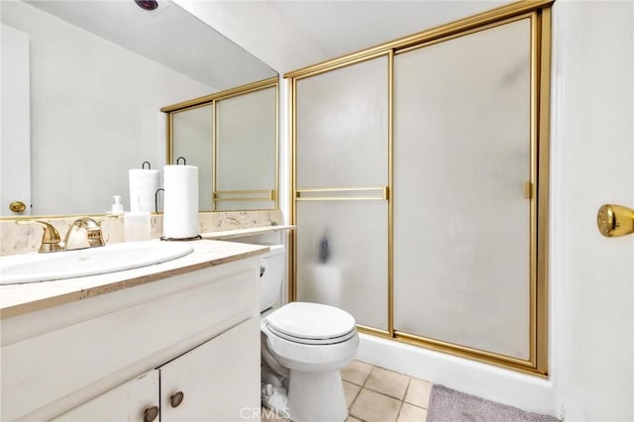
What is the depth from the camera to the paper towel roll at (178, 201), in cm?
107.0
